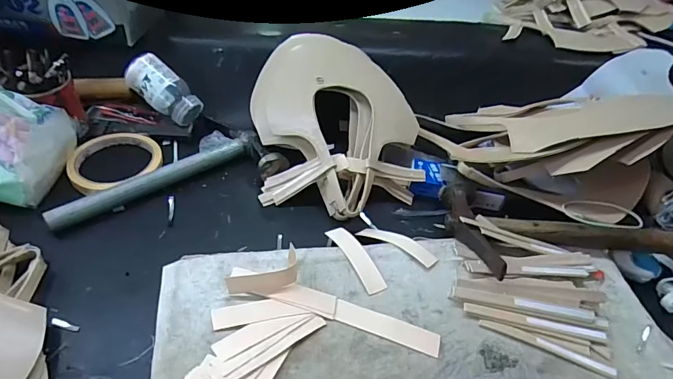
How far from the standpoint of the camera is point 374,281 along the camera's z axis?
0.364 meters

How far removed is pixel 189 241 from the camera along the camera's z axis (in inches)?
16.21

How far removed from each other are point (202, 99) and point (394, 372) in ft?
1.291

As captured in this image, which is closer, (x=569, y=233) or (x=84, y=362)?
(x=84, y=362)

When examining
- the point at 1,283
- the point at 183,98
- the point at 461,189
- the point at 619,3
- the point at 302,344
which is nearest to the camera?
the point at 302,344

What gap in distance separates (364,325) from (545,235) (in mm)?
204

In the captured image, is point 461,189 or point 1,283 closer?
point 1,283

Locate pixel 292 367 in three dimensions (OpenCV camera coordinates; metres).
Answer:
(-0.031, 0.127, 0.305)

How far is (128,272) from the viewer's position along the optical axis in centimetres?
37.9

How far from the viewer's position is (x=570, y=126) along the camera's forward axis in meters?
0.456

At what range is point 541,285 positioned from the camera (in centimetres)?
35.9

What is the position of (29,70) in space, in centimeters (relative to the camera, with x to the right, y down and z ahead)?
(-32.4, -12.5, 45.0)

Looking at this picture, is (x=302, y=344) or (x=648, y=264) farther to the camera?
(x=648, y=264)

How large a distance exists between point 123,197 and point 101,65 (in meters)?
0.217

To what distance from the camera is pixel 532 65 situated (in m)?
0.624

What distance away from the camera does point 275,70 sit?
524mm

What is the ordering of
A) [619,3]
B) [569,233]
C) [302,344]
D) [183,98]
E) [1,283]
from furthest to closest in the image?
[619,3] > [183,98] > [569,233] > [1,283] > [302,344]

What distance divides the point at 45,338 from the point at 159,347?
0.093m

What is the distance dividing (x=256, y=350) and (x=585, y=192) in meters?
0.420

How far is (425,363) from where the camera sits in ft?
1.039

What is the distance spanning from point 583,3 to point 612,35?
0.235 feet

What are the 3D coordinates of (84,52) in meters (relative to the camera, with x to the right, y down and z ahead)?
(-0.309, -0.168, 0.523)

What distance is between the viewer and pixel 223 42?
1.873 ft
